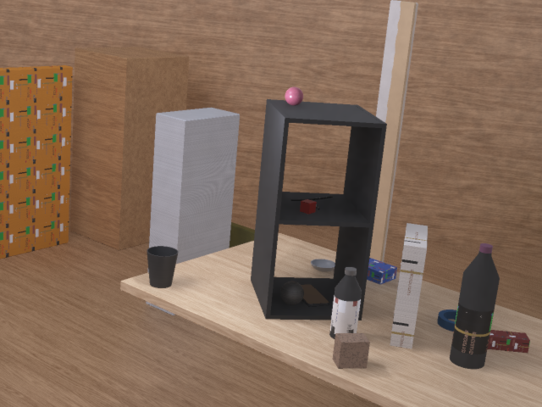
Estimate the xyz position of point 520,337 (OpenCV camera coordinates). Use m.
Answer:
(0.659, 0.352, 2.193)

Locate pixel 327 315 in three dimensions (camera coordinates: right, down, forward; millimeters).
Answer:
(154, 308, 2277)

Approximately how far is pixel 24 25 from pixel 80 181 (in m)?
1.266

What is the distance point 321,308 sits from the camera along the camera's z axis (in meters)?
2.325

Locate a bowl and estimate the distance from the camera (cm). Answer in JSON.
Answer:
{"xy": [323, 264], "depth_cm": 268.6}

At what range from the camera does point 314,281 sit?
2524 millimetres

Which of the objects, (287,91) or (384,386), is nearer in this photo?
(384,386)

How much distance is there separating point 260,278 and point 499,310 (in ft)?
2.370

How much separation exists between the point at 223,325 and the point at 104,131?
263.1 centimetres

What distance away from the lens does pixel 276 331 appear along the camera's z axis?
7.152ft

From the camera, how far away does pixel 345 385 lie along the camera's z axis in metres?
1.961

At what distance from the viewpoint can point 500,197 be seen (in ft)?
17.072

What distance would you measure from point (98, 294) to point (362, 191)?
83.63 inches

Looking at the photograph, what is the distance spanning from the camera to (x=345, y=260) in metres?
2.430

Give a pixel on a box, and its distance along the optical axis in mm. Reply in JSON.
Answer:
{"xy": [409, 286], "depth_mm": 2106}

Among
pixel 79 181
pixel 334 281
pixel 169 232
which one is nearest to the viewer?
pixel 334 281

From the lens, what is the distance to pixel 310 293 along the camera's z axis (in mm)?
2399

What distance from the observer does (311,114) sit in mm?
2189

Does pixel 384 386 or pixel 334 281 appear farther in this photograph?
pixel 334 281
